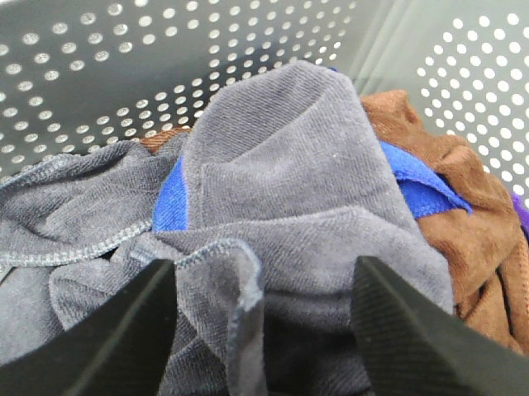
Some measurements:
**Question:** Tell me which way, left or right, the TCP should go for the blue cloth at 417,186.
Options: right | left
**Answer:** right

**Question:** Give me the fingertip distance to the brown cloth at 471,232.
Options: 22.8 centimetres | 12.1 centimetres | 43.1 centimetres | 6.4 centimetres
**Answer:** 12.1 centimetres

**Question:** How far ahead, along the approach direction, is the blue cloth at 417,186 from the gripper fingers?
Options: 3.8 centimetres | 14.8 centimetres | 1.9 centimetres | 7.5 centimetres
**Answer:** 7.5 centimetres

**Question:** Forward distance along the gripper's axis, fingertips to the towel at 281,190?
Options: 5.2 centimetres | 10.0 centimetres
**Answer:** 5.2 centimetres

